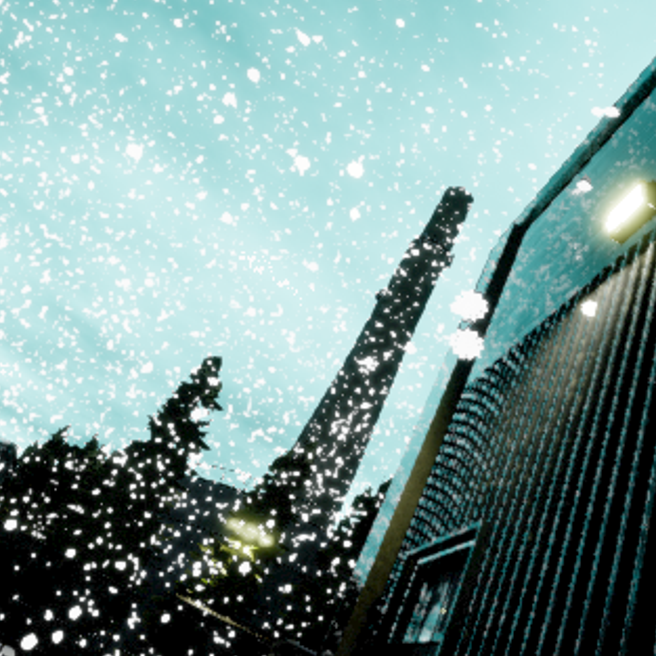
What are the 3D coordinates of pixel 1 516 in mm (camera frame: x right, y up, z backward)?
(-16212, -9450, -38977)

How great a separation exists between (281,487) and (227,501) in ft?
26.5

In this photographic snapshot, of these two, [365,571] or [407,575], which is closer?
[407,575]

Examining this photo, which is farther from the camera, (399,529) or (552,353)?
(399,529)

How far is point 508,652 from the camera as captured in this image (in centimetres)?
350

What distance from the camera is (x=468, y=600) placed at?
4334 millimetres

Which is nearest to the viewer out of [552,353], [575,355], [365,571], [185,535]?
[575,355]

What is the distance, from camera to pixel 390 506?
271 inches

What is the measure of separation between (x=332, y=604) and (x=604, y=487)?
41.7 m

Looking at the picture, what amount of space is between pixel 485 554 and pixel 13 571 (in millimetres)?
31595

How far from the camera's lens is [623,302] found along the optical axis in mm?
4240

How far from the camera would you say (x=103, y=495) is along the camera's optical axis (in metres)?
45.5

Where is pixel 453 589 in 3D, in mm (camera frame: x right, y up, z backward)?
(978, -1940, -5093)

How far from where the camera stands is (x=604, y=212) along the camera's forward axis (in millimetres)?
5629

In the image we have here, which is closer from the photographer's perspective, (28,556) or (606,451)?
(606,451)

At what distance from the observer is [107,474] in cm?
4637

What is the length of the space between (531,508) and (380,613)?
99.6 inches

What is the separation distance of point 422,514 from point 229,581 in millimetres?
37144

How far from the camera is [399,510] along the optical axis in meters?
6.64

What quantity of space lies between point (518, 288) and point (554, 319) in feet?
6.04

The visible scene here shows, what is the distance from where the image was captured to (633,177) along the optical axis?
5333mm

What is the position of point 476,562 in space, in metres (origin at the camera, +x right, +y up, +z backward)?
(1.02, -1.55, -4.51)

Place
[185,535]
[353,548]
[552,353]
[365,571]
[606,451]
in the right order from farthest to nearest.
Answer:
[185,535] → [353,548] → [365,571] → [552,353] → [606,451]
